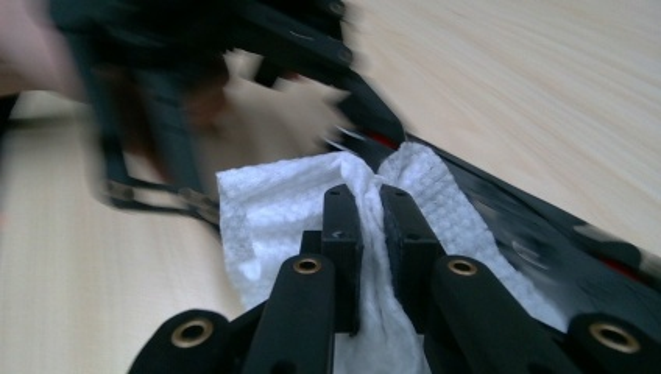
> Report the depth value at the surface at (64, 55). Give it in cm.
10.4 cm
> Report the depth value at the surface at (370, 181). Give it in cm.
9.2 cm
> Report the depth value at the surface at (371, 232). Give it in cm.
8.8 cm
> Report the depth value at the surface at (56, 141). Give it in cm.
22.2 cm
